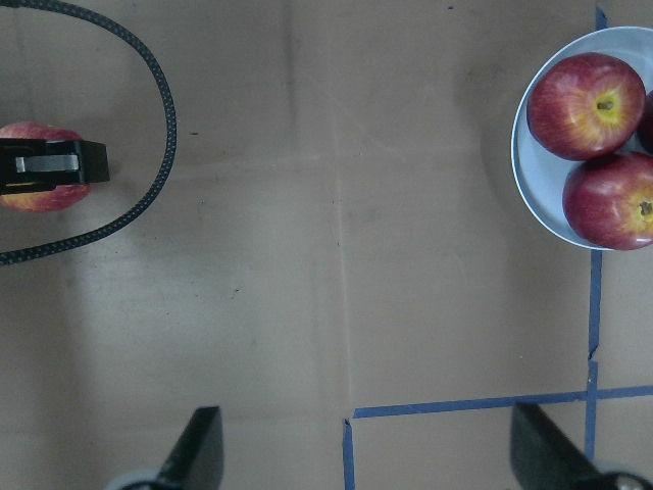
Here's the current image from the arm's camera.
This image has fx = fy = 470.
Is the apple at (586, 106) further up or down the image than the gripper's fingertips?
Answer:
up
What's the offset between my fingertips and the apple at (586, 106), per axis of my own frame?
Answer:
17.1 centimeters to the right, then 13.9 centimeters up, then 19.5 centimeters forward
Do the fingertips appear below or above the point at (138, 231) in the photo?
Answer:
below
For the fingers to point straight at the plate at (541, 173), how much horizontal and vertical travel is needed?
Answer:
16.9 centimeters to the right, then 9.5 centimeters up
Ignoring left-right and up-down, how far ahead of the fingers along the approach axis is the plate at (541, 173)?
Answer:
26.1 centimeters
